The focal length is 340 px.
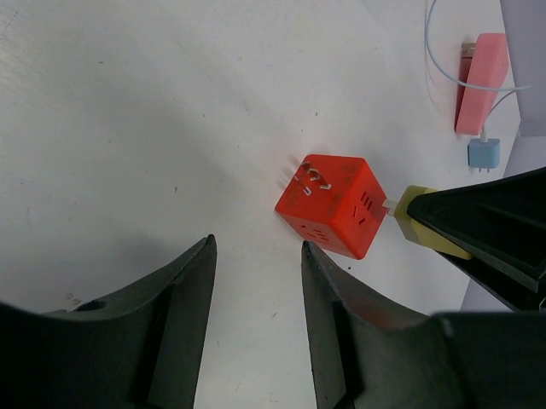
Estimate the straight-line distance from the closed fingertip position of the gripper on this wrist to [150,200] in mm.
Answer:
87

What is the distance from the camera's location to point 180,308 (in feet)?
0.30

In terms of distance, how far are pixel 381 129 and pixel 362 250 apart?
0.555 ft

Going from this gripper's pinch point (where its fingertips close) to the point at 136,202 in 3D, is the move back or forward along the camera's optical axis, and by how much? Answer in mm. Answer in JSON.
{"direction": "forward", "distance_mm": 46}

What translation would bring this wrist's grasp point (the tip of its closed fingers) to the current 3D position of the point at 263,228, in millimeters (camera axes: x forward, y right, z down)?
(118, -1, 0)

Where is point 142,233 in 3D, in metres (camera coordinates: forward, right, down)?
(0.201, -0.078, 0.016)

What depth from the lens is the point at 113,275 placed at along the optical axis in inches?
7.60

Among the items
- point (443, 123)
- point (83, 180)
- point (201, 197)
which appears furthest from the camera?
point (443, 123)

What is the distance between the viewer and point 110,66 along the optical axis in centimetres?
17.4

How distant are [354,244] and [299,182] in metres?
0.07

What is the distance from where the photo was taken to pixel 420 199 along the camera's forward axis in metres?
0.20

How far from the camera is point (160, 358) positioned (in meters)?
0.08

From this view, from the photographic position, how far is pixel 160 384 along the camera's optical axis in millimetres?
78

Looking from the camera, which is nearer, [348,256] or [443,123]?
[348,256]

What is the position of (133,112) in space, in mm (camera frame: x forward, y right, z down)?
(186, -77, -52)

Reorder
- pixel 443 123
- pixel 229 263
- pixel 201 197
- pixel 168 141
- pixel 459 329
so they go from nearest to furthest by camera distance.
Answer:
pixel 459 329 < pixel 168 141 < pixel 201 197 < pixel 229 263 < pixel 443 123

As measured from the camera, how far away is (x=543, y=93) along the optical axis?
0.69 meters

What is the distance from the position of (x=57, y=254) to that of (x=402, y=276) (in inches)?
16.37

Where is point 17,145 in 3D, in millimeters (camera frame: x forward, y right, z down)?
(153, -118, -29)

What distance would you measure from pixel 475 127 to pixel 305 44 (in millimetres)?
343

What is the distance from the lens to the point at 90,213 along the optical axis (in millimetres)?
180

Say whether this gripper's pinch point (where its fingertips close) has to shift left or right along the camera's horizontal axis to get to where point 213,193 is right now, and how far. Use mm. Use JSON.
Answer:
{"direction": "left", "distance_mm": 34}

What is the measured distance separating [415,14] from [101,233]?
0.39 m

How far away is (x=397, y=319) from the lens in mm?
39

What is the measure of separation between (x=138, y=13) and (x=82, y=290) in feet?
0.51

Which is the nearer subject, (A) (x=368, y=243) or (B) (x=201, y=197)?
(B) (x=201, y=197)
